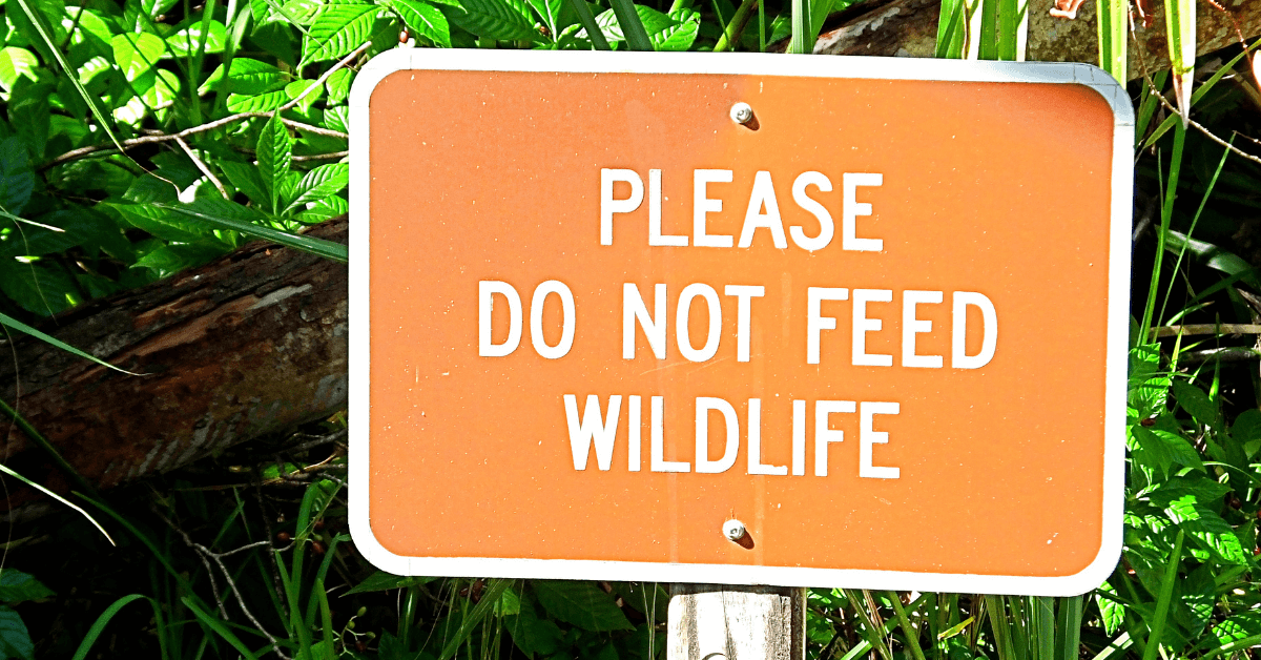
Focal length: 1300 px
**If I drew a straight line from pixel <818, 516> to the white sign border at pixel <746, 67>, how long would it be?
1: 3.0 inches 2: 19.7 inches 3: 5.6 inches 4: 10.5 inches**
4

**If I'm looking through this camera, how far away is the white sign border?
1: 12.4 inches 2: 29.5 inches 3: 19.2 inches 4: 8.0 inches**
2

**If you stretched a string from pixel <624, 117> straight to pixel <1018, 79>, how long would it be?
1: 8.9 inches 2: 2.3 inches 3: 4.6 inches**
1

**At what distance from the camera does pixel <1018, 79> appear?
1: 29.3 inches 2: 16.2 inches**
1

